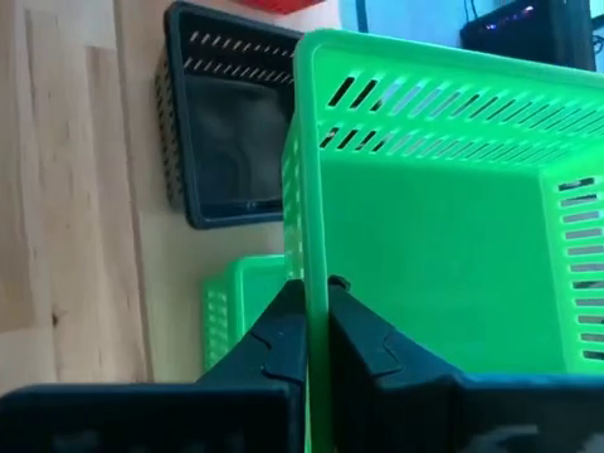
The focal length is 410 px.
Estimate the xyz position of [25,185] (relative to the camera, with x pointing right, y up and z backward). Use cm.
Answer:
(-22.9, 3.4, -32.1)

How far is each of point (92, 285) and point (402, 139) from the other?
0.306m

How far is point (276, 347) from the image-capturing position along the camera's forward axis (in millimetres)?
68

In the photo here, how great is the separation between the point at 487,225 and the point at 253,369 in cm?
16.2

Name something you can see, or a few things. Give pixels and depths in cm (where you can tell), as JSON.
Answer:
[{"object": "black basket", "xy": [227, 139], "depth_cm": 27.5}, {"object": "green basket", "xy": [238, 313]}]

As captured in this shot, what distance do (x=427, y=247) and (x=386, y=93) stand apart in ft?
0.239

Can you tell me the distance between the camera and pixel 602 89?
0.146 m

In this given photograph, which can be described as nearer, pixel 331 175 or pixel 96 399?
pixel 96 399

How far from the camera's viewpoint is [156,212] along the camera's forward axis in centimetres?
24.2

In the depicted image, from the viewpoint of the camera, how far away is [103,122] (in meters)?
0.366

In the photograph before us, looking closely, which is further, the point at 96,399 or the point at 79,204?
the point at 79,204

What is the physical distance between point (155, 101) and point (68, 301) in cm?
20.2

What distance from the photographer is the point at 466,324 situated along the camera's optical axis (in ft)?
0.590

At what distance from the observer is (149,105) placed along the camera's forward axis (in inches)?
9.56

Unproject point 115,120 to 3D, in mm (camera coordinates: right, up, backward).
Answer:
(-177, 101, -374)

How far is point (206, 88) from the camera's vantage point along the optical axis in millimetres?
266

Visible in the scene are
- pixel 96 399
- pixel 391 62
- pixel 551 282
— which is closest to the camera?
pixel 96 399

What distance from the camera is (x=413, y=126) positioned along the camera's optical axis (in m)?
0.157
